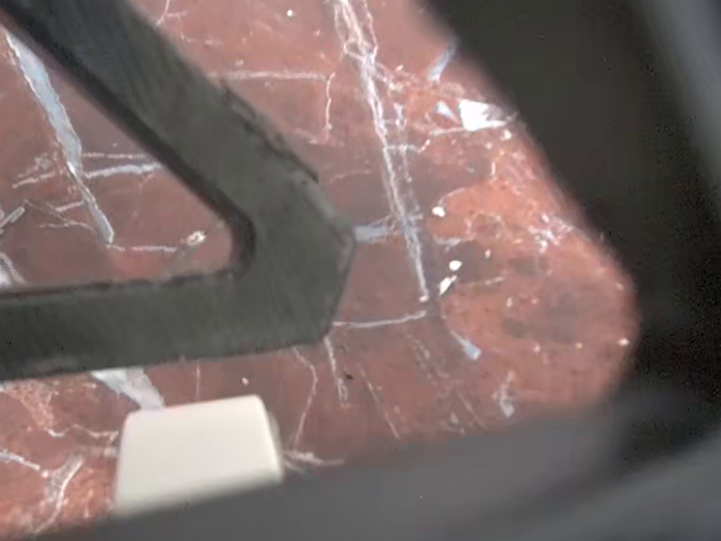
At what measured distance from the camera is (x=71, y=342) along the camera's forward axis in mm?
77

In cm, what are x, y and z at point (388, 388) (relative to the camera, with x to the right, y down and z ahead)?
(0.5, 2.4, 14.3)

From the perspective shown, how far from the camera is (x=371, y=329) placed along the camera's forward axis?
0.497 ft

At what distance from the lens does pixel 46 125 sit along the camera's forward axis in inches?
7.28

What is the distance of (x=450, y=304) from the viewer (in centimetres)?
15.7

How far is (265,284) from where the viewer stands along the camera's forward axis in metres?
0.087

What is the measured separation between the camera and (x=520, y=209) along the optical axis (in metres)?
0.175

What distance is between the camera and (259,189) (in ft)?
0.279

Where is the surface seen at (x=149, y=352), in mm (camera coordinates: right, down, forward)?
(-27, 10, 81)

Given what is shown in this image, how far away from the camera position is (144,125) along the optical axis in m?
0.078

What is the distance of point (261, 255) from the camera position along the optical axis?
0.086 metres

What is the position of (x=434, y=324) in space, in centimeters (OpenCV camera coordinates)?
(1.5, 1.2, 15.3)

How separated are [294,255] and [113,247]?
9.0 centimetres
